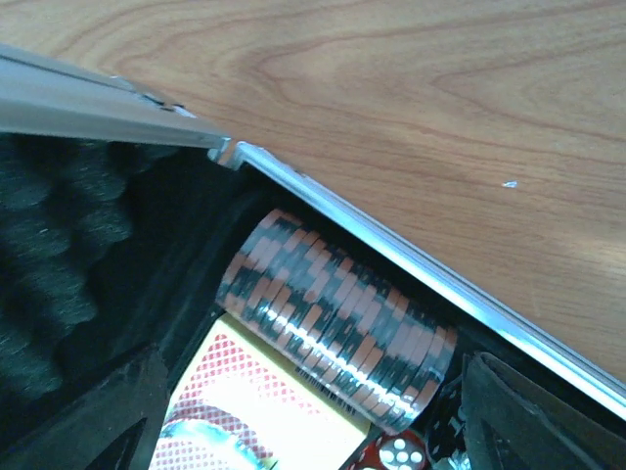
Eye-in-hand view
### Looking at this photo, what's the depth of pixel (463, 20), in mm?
128 mm

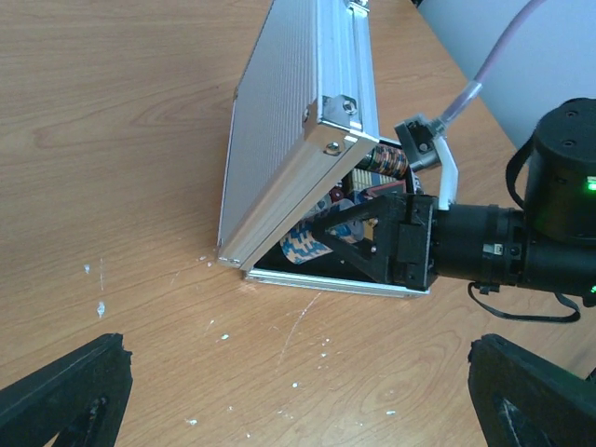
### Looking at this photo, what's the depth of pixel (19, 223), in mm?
313 mm

